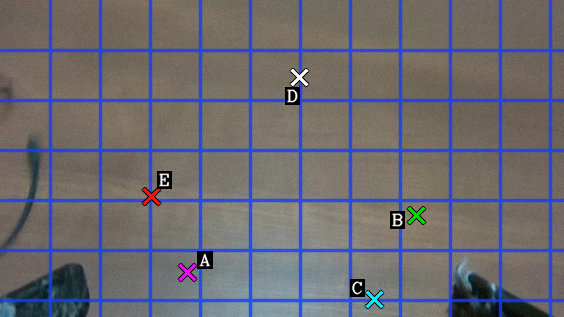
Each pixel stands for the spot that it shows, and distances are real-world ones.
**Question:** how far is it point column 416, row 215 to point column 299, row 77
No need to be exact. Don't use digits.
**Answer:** two hundred forty-three millimetres

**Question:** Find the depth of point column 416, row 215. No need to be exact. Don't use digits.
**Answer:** four hundred twelve millimetres

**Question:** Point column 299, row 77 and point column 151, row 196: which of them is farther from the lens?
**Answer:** point column 299, row 77

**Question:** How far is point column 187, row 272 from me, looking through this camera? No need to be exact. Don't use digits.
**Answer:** three hundred six millimetres

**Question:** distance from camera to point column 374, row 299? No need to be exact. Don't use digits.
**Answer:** three hundred thirty-three millimetres

